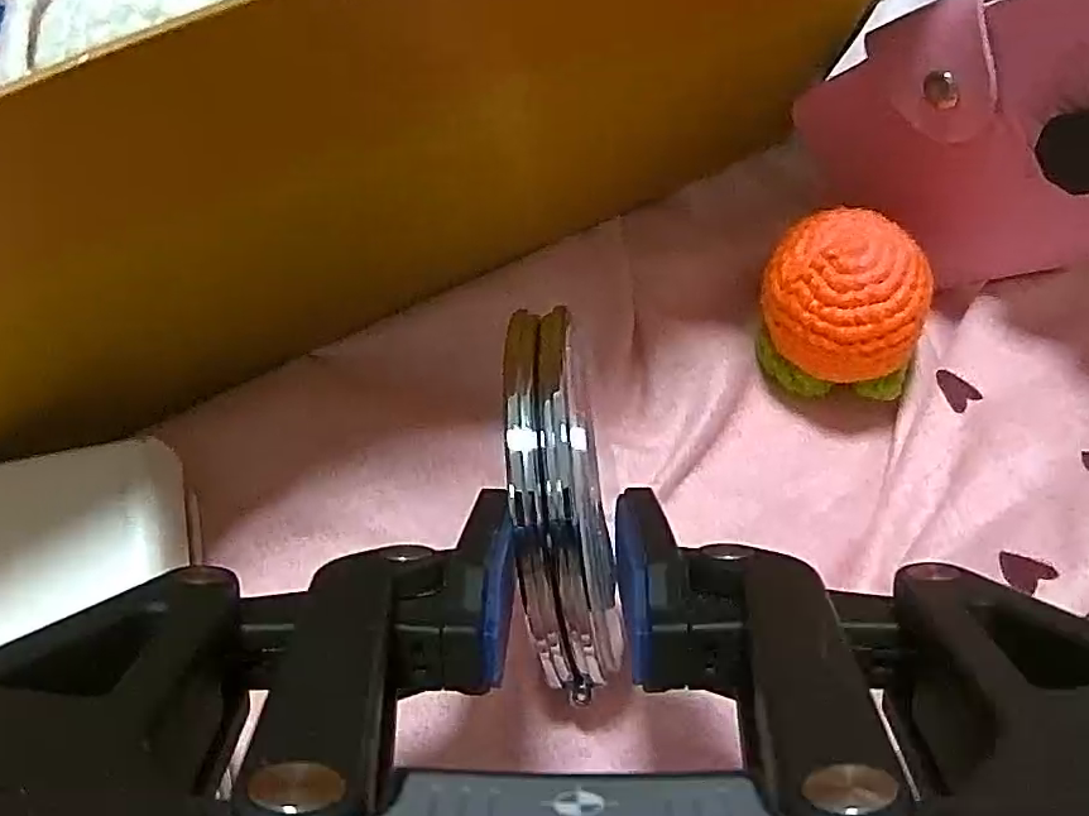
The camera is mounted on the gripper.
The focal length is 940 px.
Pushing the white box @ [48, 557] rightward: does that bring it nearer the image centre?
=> yes
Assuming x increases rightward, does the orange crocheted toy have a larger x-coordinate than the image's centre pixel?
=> yes
